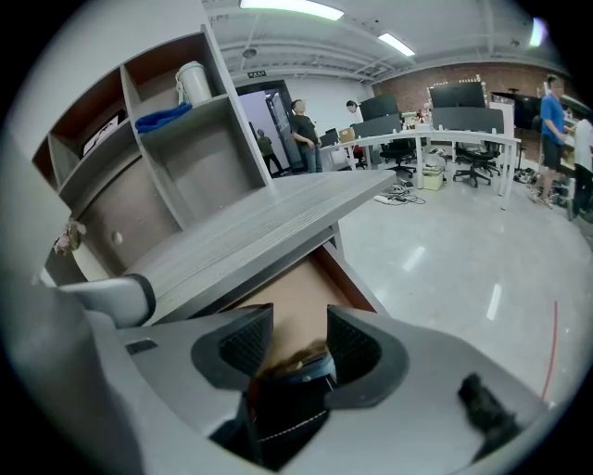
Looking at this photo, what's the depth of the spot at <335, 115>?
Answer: approx. 291.2 centimeters
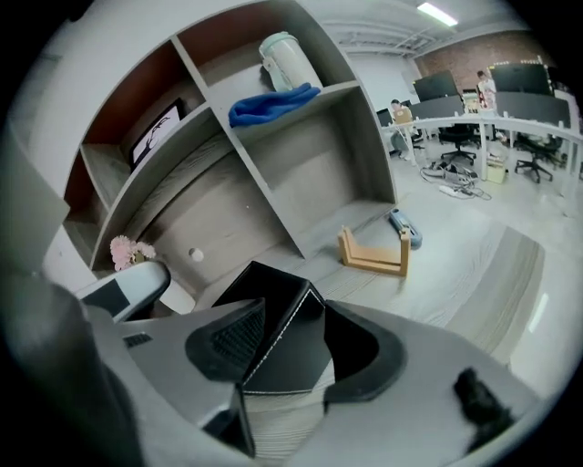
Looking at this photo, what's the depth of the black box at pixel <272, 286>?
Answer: approx. 12.2 centimeters
